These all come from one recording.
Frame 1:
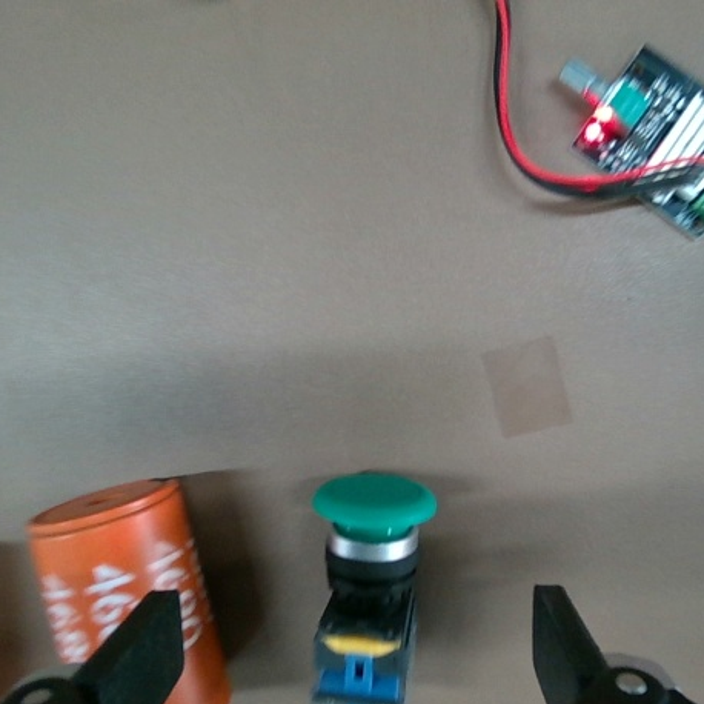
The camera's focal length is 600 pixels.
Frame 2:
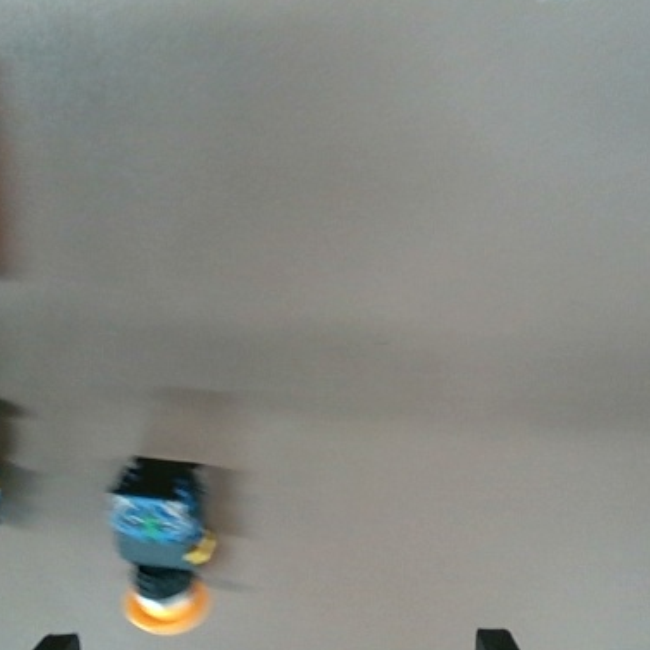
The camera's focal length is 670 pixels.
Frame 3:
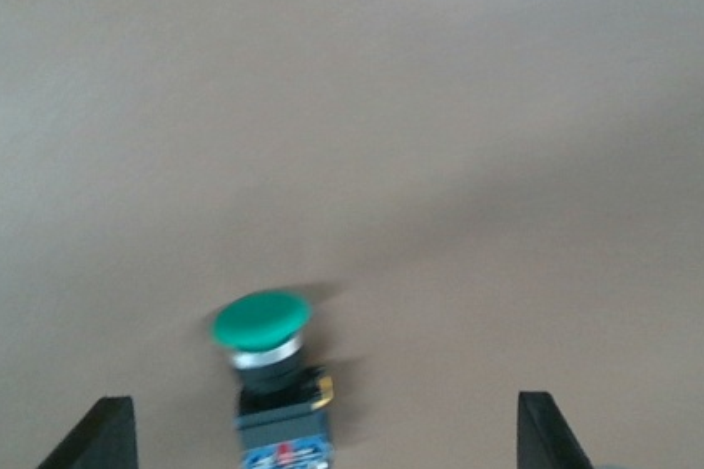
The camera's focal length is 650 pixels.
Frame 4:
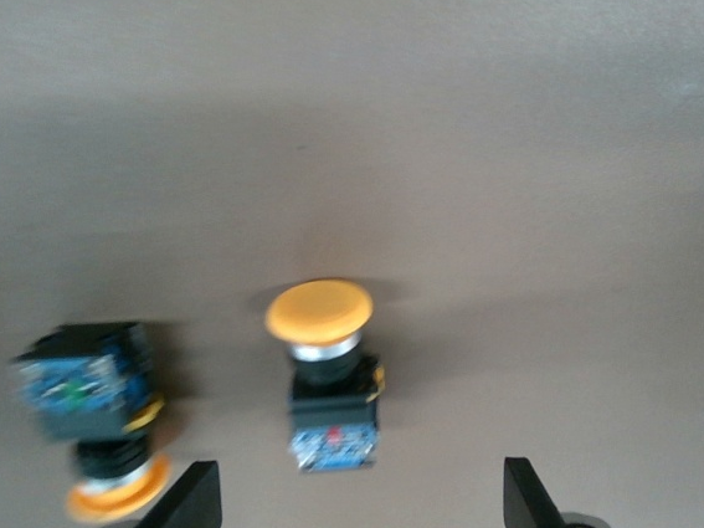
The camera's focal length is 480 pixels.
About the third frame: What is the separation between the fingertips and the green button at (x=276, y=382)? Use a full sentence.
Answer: The green button at (x=276, y=382) is located 100 mm from the end effector's fingertips.
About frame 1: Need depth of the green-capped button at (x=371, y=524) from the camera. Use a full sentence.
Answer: The green-capped button at (x=371, y=524) has a depth from the camera of 177 mm.
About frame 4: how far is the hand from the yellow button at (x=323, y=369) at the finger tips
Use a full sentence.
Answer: The gap between the jaw tips and the yellow button at (x=323, y=369) is about 41 mm.
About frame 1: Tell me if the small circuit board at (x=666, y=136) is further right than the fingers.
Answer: Yes.
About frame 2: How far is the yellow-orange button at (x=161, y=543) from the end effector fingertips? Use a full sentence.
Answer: The yellow-orange button at (x=161, y=543) lies roughly 141 mm from the fingertips.
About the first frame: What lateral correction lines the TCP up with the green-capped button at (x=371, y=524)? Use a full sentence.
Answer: To line the gripper up with the green-capped button at (x=371, y=524), it needs to move 2 mm right.
